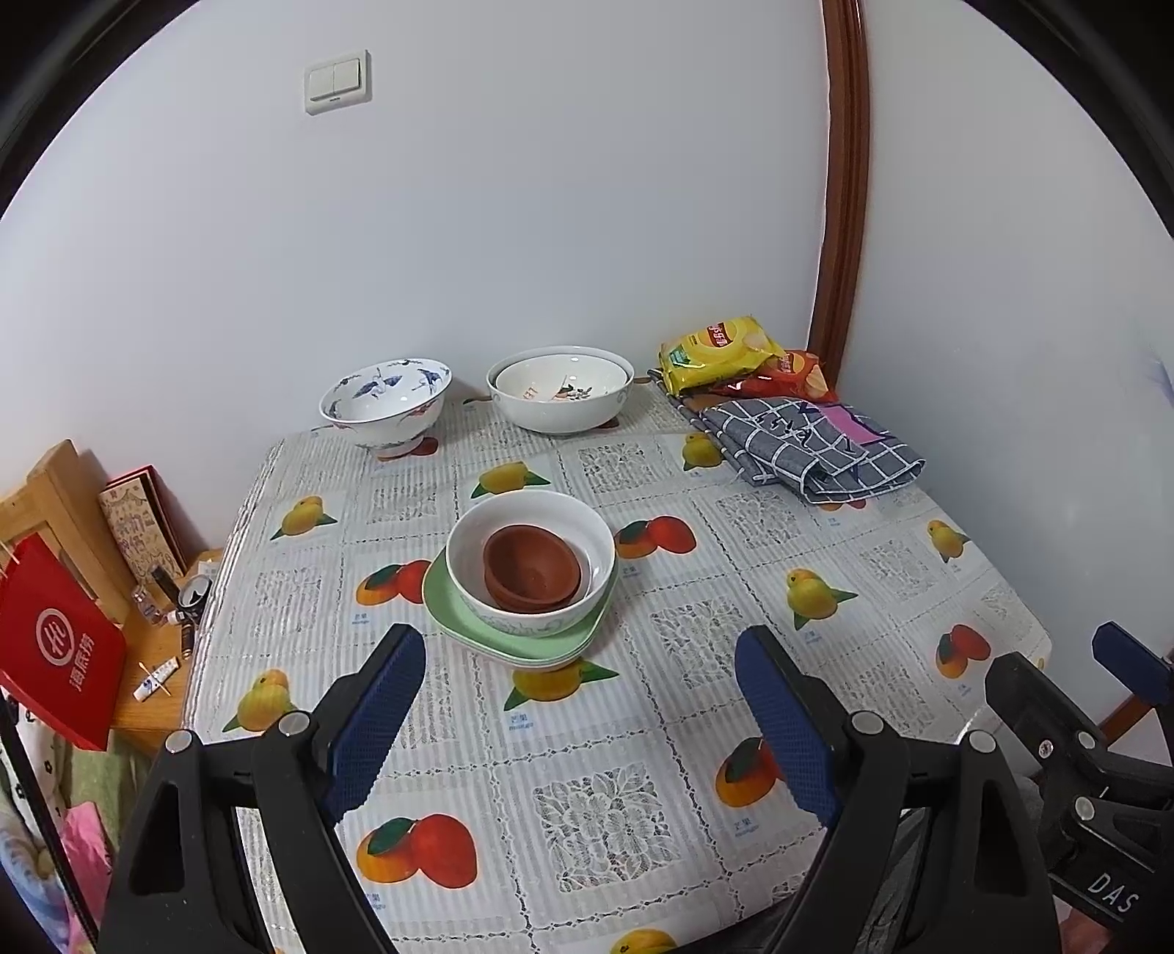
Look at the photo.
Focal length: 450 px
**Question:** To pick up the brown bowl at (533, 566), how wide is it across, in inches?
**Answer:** Roughly 2.8 inches.

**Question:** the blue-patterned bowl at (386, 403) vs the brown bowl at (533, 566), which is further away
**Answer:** The blue-patterned bowl lies farther out.

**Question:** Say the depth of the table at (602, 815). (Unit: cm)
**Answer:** That's 24.0 centimetres.

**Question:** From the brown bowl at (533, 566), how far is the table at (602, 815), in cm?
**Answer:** Somewhere around 18.7 centimetres.

